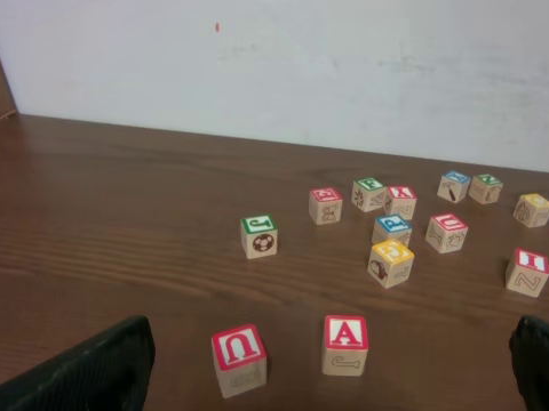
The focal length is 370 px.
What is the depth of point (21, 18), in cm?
55.3
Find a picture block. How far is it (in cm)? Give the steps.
Position in the image: (325, 199)
Edges: (325, 188), (325, 223)
Span in the image = 223 - 188 = 35 px
Physical span: about 4.0 cm
Distance from the camera = focal length * physical span / span in the image = 370 * 4.0 / 35 = 42.3 cm
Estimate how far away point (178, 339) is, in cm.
28.2
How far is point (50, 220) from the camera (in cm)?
38.9
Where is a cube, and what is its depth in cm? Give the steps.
Position in the image: (391, 257)
Edges: (373, 245), (407, 279)
Span in the image = sqrt((407 - 373)^2 + (279 - 245)^2) = 48 px
Physical span: about 4.7 cm
Distance from the camera = focal length * physical span / span in the image = 370 * 4.7 / 48 = 36.2 cm
